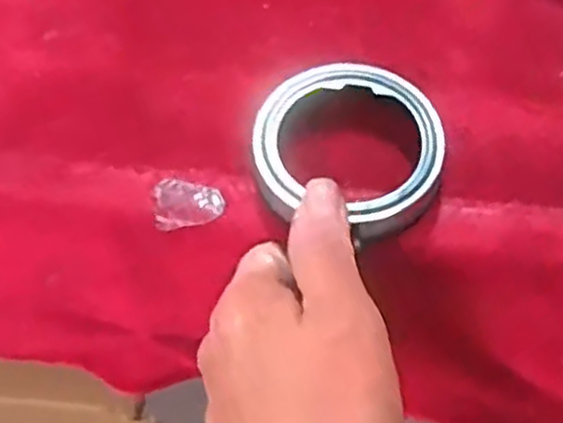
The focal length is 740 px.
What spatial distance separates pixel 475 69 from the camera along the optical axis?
0.311 meters

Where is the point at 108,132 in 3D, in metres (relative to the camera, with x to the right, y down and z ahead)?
(-0.068, -0.032, 0.303)

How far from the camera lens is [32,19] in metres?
0.336

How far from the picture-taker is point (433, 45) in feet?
1.048

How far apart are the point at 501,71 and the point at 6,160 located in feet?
0.667

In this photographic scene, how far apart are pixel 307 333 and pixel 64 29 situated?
0.188 m

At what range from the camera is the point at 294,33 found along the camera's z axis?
328 millimetres

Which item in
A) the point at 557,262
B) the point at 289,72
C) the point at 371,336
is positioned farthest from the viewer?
the point at 289,72

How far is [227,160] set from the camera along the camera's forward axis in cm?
29.7

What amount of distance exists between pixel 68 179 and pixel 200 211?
0.052m

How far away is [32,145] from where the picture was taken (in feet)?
0.983

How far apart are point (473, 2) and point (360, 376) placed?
0.193 meters

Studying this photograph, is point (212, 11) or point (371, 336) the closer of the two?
point (371, 336)

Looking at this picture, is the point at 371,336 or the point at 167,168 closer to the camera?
the point at 371,336

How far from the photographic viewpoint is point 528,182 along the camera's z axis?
0.288 m

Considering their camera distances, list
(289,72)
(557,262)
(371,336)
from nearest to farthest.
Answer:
1. (371,336)
2. (557,262)
3. (289,72)

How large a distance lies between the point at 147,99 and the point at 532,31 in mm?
170

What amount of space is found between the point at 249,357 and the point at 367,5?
0.177m

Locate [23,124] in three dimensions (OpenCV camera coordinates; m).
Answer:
(-0.101, -0.035, 0.305)

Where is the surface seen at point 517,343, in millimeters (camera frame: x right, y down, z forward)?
(103, 57, 314)

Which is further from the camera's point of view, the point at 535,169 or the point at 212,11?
the point at 212,11

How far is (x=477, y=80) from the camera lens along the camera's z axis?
1.012 ft

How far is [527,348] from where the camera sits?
313mm
